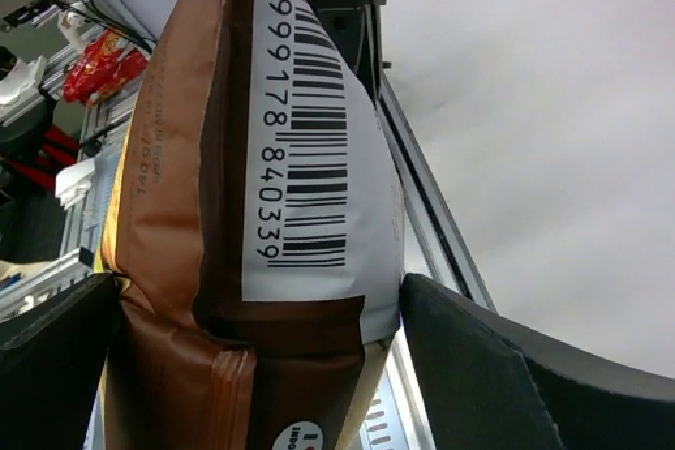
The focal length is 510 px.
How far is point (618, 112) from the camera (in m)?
0.497
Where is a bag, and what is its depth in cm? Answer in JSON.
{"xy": [253, 235], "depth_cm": 11.1}
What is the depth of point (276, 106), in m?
0.109
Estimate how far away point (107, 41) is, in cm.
108.8
